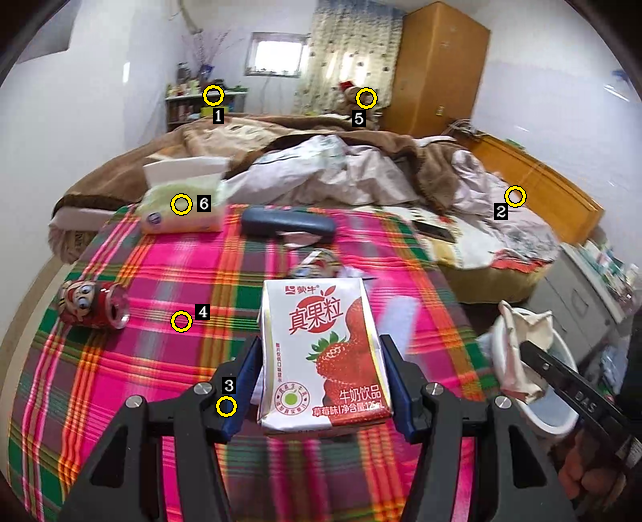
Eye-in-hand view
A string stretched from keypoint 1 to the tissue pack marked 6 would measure 211.4 centimeters.
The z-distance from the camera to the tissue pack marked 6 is 30.2 centimeters.
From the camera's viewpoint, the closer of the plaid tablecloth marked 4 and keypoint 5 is the plaid tablecloth marked 4.
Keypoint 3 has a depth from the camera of 6.8 centimeters.
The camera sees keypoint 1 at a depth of 160.0 centimeters.
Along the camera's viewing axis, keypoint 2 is 94.3 centimeters out.
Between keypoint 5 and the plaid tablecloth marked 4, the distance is 255.8 centimeters.
